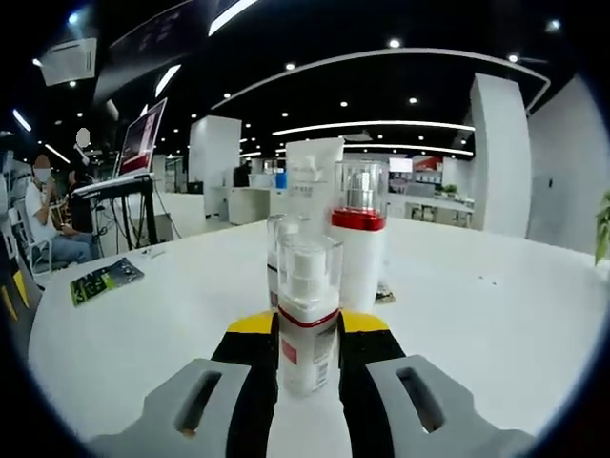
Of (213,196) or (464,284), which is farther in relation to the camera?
(213,196)

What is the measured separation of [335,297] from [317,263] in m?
0.02

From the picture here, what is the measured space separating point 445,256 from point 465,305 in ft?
0.74

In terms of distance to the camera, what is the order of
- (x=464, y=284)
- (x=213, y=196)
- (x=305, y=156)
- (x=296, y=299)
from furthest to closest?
(x=213, y=196) > (x=464, y=284) > (x=305, y=156) > (x=296, y=299)

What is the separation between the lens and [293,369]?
0.11 metres

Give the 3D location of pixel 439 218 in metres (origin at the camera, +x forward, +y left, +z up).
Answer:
(3.952, -3.084, 0.155)

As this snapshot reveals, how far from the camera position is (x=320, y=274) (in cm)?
9.4

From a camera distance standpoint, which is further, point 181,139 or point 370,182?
point 181,139

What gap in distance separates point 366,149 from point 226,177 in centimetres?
384.9

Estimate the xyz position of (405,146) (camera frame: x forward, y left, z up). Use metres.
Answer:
(4.921, -2.797, 2.243)

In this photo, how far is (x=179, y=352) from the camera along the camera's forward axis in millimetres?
146

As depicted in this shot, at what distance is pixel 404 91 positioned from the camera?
2.78m

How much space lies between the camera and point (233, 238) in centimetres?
54.7

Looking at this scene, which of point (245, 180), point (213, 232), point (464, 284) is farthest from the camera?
point (245, 180)

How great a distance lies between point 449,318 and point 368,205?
221mm

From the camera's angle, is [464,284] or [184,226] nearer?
[464,284]

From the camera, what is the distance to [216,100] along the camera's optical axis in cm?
343.0

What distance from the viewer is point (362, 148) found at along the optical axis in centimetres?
533.7

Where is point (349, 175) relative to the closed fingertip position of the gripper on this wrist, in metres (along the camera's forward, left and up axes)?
(0.017, -0.020, 0.093)

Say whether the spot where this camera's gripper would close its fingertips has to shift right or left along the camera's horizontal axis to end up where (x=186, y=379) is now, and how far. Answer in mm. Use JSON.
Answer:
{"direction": "left", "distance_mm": 53}

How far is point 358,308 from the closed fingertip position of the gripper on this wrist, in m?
0.04

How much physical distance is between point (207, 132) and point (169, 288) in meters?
4.70

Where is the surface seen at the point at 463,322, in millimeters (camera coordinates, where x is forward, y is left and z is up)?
(189, -215, -133)

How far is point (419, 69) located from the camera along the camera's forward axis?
1.98m

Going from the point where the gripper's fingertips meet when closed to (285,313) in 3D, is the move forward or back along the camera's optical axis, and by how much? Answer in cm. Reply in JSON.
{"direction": "back", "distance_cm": 3.0}

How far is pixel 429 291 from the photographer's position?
0.28 metres

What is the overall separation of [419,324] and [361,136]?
574.6cm
